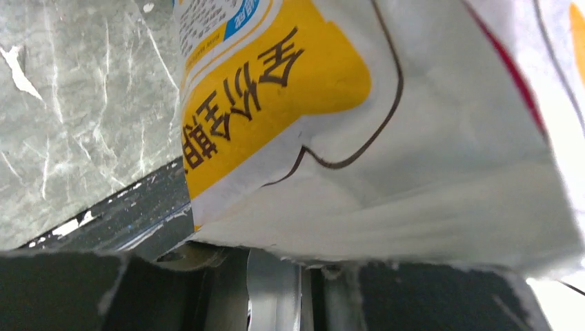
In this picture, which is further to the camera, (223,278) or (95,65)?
(95,65)

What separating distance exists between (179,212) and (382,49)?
1.007 ft

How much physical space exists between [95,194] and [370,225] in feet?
0.855

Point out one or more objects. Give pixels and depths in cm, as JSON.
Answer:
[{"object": "dark rail", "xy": [117, 207], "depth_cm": 27.3}, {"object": "printed bag", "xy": [385, 138], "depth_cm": 6.9}]

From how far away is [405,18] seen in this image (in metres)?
0.066

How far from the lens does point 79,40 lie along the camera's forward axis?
18.2 centimetres

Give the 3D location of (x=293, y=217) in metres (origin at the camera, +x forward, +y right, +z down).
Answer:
(0.077, 0.000, 0.013)

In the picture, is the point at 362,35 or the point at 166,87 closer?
the point at 362,35

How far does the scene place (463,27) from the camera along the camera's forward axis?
0.197 ft

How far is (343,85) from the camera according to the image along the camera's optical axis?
7.4cm

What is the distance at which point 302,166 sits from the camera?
0.078 m

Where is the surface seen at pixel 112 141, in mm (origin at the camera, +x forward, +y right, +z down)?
(234, -142, -21)

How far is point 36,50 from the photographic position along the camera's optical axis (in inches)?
6.74

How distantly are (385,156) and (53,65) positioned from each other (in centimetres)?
21.1

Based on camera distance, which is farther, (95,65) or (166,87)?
(166,87)

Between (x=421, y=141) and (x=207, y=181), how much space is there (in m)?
0.062

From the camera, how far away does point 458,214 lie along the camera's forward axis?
58 mm

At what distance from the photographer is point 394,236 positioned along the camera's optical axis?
63mm
